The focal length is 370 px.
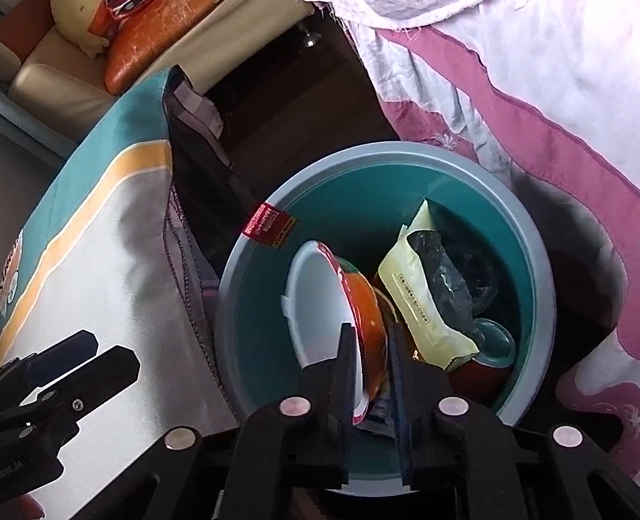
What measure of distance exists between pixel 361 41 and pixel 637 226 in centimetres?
36.9

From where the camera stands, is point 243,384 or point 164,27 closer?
point 243,384

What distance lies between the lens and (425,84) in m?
0.366

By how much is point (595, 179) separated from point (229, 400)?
0.894 ft

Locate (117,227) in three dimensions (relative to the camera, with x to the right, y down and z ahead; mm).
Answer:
(-186, -27, 302)

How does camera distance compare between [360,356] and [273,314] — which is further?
[273,314]

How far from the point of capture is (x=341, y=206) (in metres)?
0.310

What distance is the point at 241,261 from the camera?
29.0 centimetres

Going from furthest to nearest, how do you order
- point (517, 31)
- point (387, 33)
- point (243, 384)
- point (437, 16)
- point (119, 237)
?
point (387, 33) → point (119, 237) → point (243, 384) → point (437, 16) → point (517, 31)

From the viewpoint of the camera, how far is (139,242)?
0.287 meters

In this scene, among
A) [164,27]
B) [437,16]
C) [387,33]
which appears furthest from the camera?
[164,27]

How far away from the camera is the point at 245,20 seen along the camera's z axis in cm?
89.2

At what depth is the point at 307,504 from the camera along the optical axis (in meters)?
0.221

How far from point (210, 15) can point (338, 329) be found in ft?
3.380

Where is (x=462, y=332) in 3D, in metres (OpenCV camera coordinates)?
(0.103, 0.055, 0.255)

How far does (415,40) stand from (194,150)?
1.366 ft

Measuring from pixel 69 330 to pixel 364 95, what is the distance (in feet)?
2.969

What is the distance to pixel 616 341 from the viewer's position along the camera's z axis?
6.16 inches

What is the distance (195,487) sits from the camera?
60 mm

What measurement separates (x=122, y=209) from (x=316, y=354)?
263mm

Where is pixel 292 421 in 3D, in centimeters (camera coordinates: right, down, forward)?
(-0.7, 3.4, 7.4)

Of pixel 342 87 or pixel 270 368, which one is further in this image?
pixel 342 87

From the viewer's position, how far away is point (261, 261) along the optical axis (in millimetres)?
302
